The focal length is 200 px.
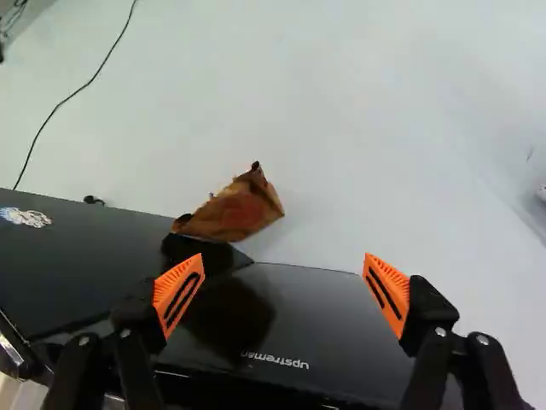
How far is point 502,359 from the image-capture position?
0.088 m

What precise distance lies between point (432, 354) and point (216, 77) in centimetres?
143.3

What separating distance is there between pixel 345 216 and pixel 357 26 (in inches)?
40.08

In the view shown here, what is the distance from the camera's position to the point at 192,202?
3.571ft

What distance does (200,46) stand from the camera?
47.15 inches

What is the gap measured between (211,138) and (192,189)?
297 mm

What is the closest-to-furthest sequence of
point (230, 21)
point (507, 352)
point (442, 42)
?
point (507, 352), point (442, 42), point (230, 21)

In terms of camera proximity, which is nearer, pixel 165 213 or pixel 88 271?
pixel 88 271

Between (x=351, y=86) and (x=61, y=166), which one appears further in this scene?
(x=61, y=166)

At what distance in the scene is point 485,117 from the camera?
0.898m

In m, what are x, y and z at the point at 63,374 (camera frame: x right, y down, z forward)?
(-0.095, 0.070, 0.083)

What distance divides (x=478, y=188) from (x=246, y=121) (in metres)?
1.143

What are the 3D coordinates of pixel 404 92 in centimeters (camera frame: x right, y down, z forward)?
(60.2, -59.1, 97.0)

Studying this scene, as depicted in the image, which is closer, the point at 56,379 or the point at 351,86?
the point at 56,379

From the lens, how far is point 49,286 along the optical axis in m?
0.261

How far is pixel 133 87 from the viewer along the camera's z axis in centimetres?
124.4

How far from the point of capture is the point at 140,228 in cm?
58.9

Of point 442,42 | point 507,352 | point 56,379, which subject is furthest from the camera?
point 442,42

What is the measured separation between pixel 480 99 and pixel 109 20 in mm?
2330

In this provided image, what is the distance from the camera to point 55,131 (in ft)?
4.301

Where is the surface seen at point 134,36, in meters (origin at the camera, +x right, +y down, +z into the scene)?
(-0.967, -1.180, 1.293)

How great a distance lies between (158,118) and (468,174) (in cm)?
163.7

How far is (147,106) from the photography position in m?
1.213
